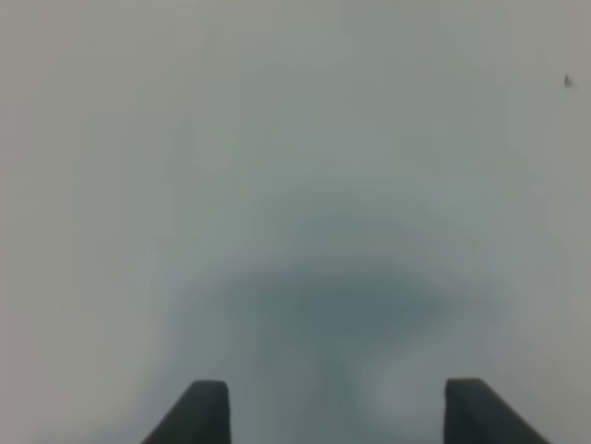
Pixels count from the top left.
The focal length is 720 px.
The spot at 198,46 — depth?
~15.9 in
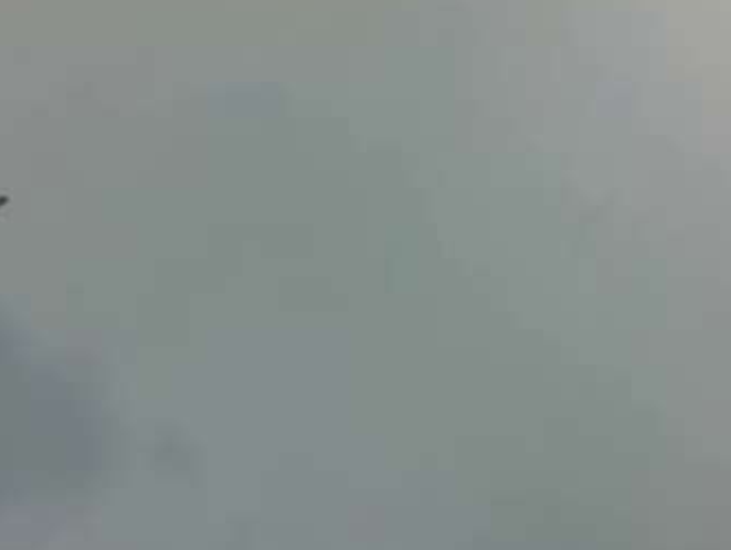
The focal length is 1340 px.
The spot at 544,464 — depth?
~12.5 in
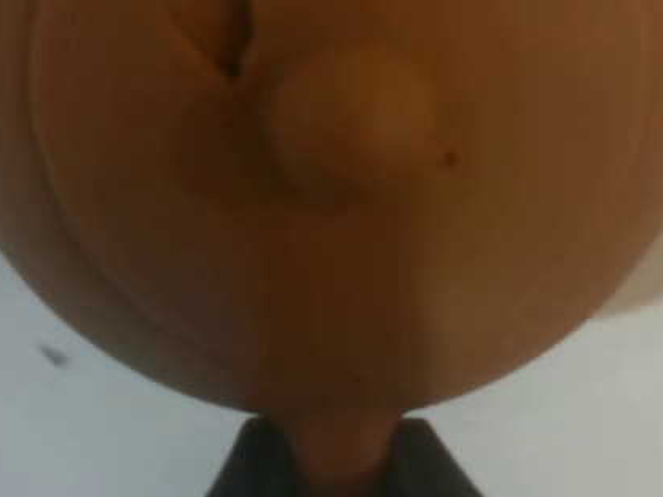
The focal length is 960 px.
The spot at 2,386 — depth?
~10.2 in
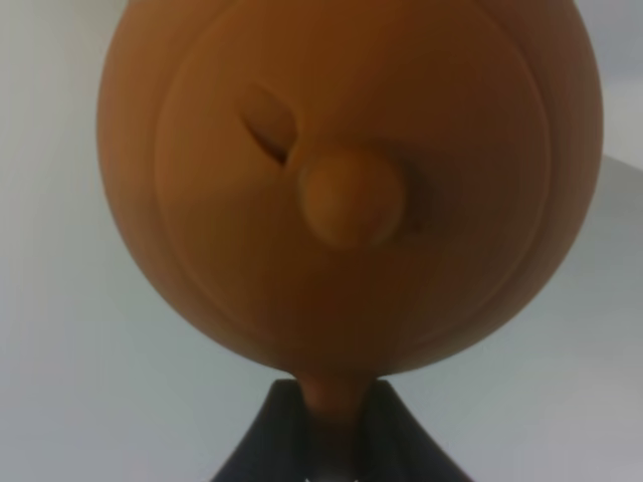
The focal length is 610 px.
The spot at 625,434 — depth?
~10.8 in
